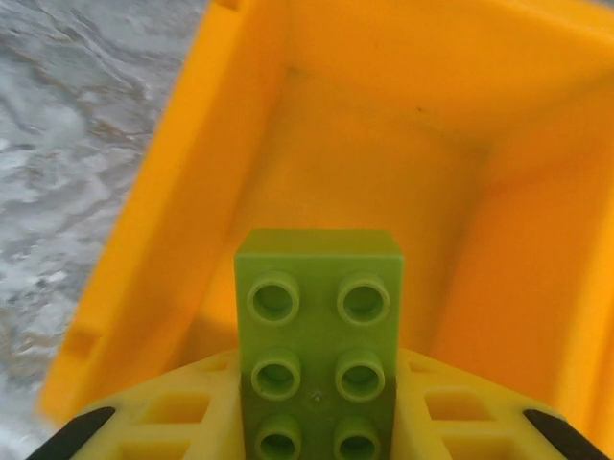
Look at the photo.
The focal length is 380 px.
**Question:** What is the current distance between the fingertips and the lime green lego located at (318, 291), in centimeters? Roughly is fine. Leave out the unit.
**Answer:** 4

